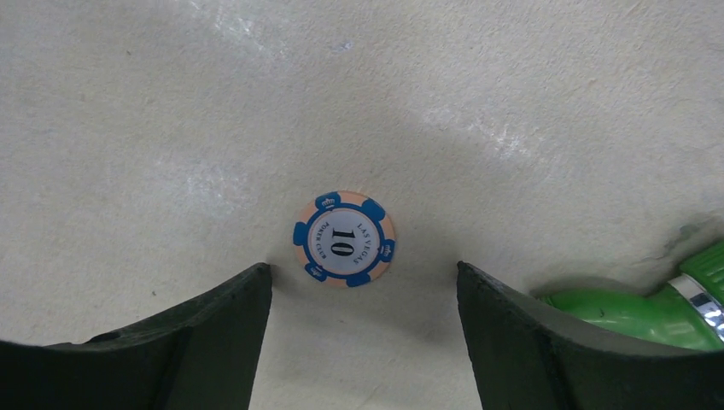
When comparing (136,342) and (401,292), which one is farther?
(401,292)

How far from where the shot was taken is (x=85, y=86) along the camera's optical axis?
0.13m

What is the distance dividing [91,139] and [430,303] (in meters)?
0.15

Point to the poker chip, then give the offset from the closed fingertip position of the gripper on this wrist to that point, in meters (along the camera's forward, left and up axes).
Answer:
(345,238), offset (-0.002, 0.007, 0.015)

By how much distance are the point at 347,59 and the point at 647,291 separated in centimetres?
15.3

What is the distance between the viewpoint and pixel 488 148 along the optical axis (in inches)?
5.40

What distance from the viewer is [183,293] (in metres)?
0.16

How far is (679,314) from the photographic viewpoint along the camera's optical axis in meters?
0.13

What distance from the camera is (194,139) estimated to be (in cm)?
13.7

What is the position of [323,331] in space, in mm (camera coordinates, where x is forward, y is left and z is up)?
(162, 20, -53)

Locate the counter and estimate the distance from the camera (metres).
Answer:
(171, 102), 0.133 metres

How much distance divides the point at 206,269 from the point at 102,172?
0.05 metres

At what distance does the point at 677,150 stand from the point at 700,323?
0.06 m

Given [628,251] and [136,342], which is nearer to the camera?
[136,342]

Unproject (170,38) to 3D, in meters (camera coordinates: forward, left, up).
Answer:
(0.127, 0.069, 0.060)

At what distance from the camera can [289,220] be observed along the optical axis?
14.6 cm

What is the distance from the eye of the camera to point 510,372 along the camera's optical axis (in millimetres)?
93

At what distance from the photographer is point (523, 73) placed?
129 millimetres

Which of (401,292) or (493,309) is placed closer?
(493,309)
